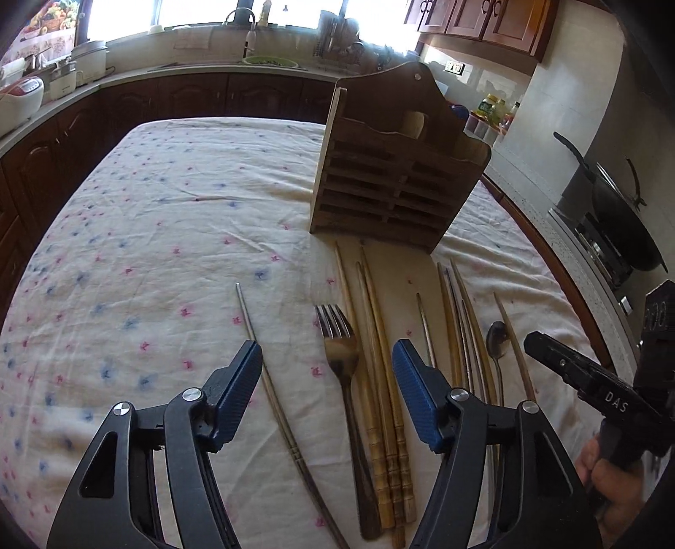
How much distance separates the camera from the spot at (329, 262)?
about 23.0 cm
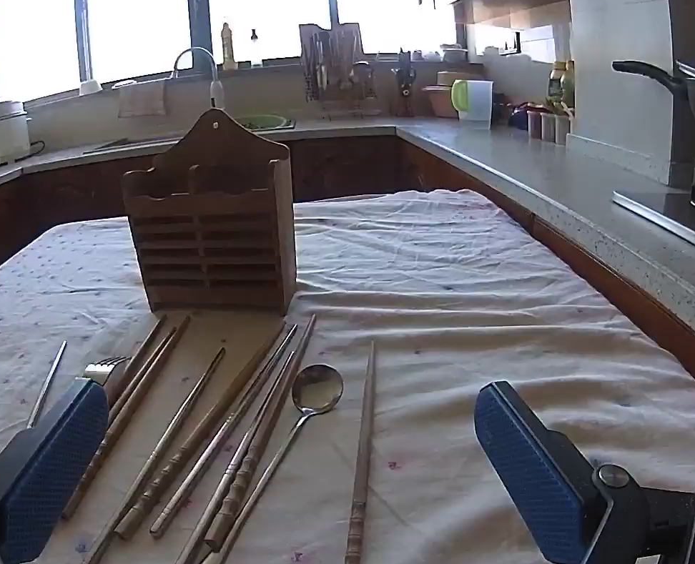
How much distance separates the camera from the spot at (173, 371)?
about 31.8 cm
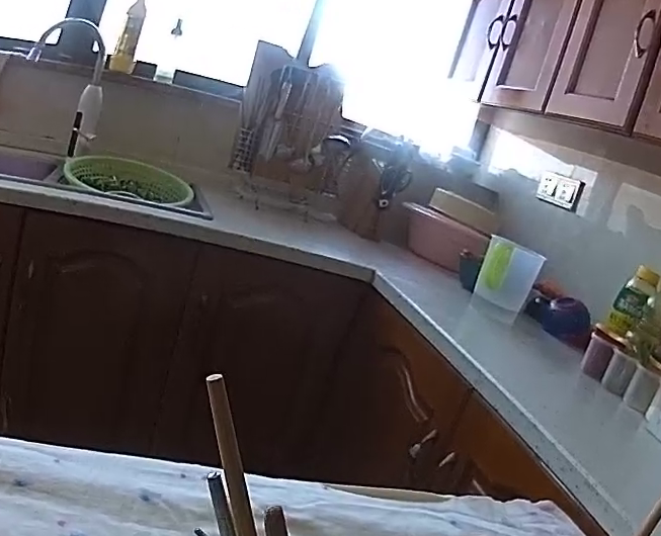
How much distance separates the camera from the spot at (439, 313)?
about 113.6 cm
